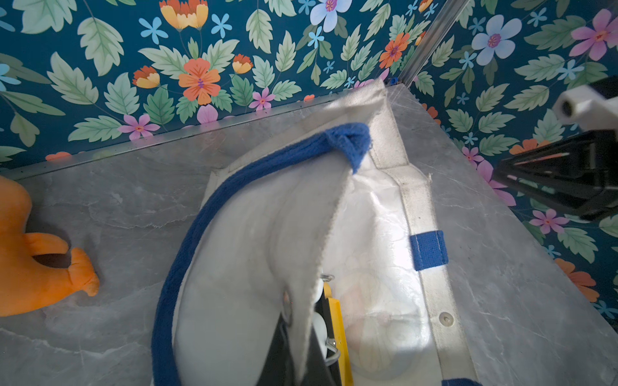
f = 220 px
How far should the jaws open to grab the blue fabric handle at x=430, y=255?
1.5 inches

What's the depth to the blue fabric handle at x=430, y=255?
9.8 inches

